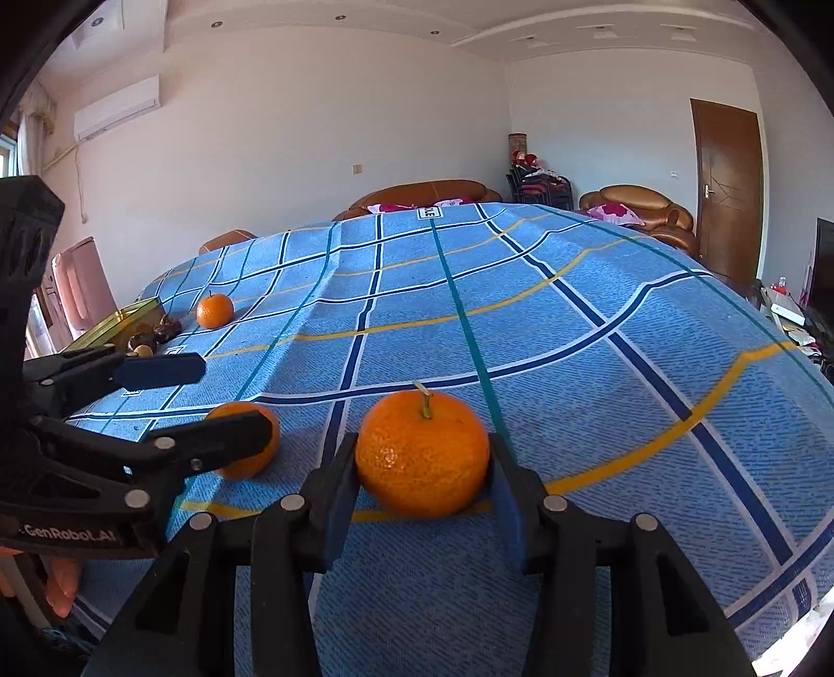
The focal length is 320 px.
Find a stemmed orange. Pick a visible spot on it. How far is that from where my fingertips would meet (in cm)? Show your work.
Where the fingertips would meet: at (423, 446), depth ≈ 12.9 cm
Stemmed orange: at (424, 454), depth ≈ 9.0 cm
Ahead = object depth − fingertip depth = 9.0 − 12.9 = -3.9 cm
Right of the fingertips ≈ 0.0 cm
Down from the fingertips ≈ -0.9 cm
Total distance = √(ahead² + right² + down²) = √((-3.9)² + 0.0² + (-0.9)²) = 4.0 cm
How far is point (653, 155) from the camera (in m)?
2.35
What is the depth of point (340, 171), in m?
2.53
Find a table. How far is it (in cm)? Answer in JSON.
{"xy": [574, 339], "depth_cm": 16.9}
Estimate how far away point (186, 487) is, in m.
0.12
